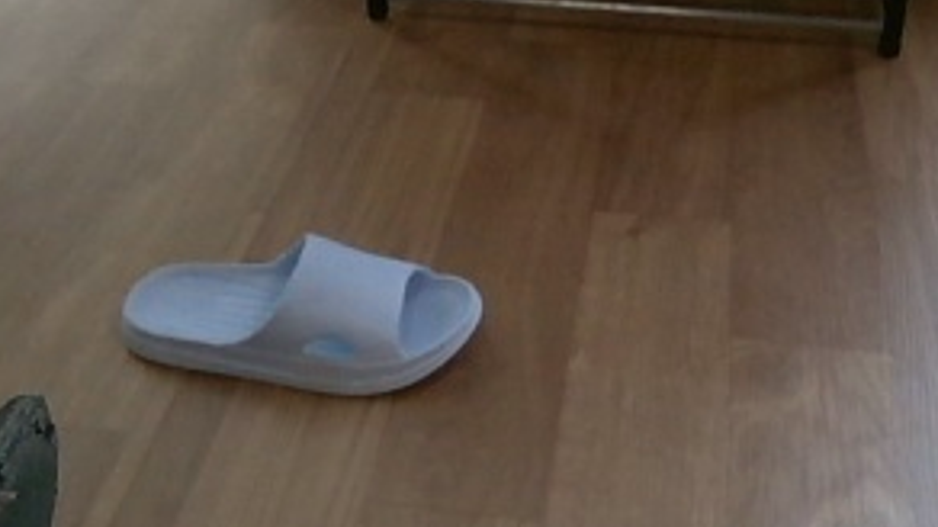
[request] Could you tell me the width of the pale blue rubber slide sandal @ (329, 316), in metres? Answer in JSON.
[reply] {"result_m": 0.100}
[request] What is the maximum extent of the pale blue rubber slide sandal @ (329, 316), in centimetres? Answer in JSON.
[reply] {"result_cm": 23.3}
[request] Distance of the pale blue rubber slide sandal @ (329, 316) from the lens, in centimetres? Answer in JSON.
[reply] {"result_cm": 83.6}
